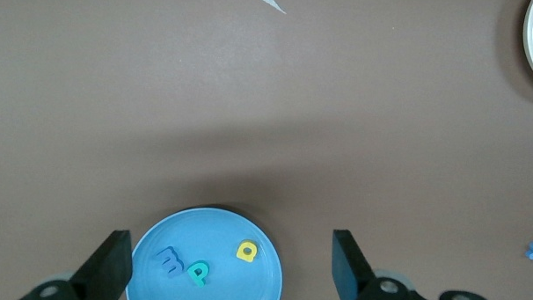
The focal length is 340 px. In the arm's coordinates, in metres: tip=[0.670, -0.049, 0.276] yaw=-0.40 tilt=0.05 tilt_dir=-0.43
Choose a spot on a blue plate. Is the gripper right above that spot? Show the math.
Blue plate: at (240, 287)
Where the gripper would land: (235, 136)
Offset right in the image ~ 0.002 m
Offset up in the image ~ -0.201 m
Image right, in the arm's axes = (cos(yaw), sin(yaw)) = (cos(-0.40), sin(-0.40)) = (0.921, -0.389)
Image up, in the arm's axes = (-sin(yaw), cos(yaw)) = (0.389, 0.921)
Move = offset right * image right + offset up * image up = 0.002 * (0.921, -0.389) + (-0.201) * (0.389, 0.921) = (-0.076, -0.186) m
Target = tip + move = (0.670, -0.049) + (-0.076, -0.186) = (0.594, -0.235) m
Distance to move = sqrt((-0.076)**2 + (-0.186)**2) = 0.201 m
Lined up (within 0.02 m)? 0.201 >= 0.02, so no
